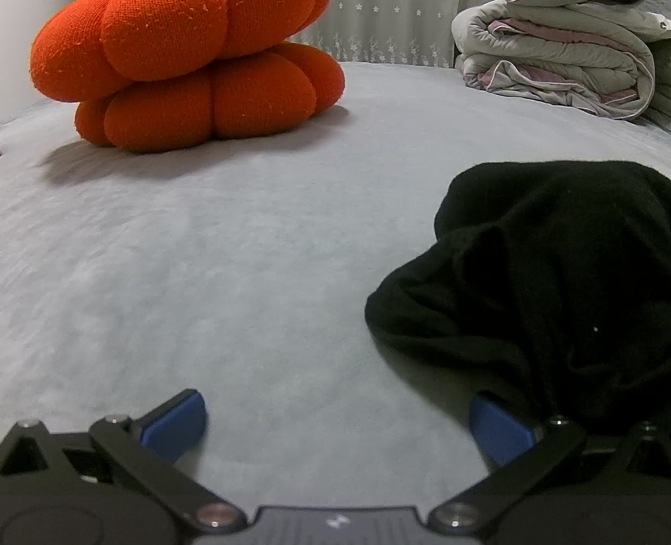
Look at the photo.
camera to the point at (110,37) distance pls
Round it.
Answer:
Close to 27 centimetres.
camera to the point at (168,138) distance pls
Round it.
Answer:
Close to 38 centimetres.
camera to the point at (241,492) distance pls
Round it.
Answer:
Close to 11 centimetres.
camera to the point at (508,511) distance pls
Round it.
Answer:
Close to 6 centimetres.
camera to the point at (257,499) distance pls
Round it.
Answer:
Close to 11 centimetres.
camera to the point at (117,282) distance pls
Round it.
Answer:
Close to 21 centimetres.
